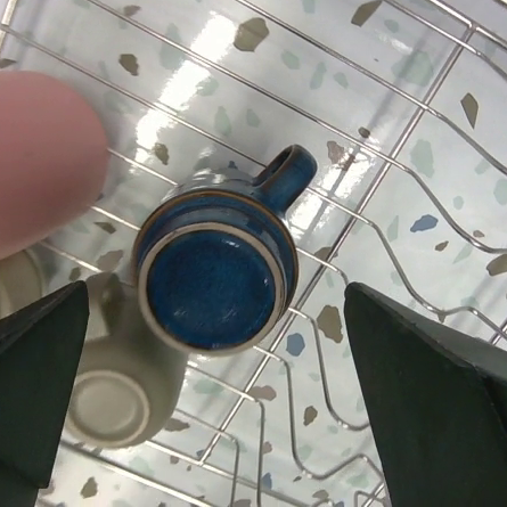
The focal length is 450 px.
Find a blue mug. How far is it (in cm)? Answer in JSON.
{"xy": [214, 255], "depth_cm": 15.0}
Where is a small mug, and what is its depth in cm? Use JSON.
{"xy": [128, 382], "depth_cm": 19.5}
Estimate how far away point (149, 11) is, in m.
0.227
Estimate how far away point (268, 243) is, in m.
0.152
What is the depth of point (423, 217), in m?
0.255
